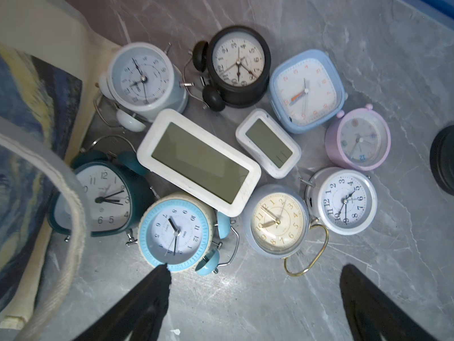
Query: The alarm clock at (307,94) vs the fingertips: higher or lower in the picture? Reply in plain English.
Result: The alarm clock at (307,94) is higher in the picture.
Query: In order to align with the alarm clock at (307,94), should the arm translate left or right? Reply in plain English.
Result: For alignment with the alarm clock at (307,94), the direction of travel is right.
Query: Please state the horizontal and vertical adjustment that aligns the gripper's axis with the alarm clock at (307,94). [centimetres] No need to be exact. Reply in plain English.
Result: Aligning the claw with the alarm clock at (307,94) in the tool frame takes 7 cm right and 5 cm up.
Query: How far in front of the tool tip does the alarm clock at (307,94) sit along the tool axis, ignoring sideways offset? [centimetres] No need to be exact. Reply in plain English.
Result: The forward offset of the alarm clock at (307,94) from the gripper's fingertips along the gripper's axis is 22 cm.
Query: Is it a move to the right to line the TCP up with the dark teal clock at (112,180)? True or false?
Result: false
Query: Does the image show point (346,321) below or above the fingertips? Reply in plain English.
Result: Point (346,321) appears below the fingertips in the image.
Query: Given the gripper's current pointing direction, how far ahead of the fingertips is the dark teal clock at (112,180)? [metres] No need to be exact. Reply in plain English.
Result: The axial distance from the jaws to the dark teal clock at (112,180) is 0.13 m.
